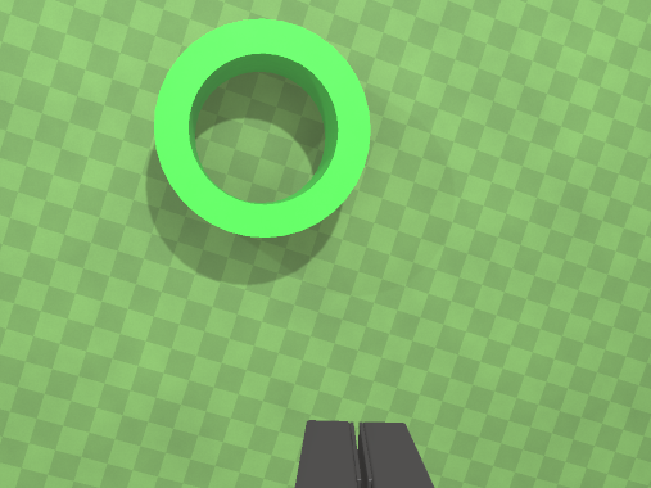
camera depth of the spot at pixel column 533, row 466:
40.3 cm
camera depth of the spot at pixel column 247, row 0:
35.4 cm
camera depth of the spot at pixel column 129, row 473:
36.7 cm
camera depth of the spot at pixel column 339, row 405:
38.2 cm
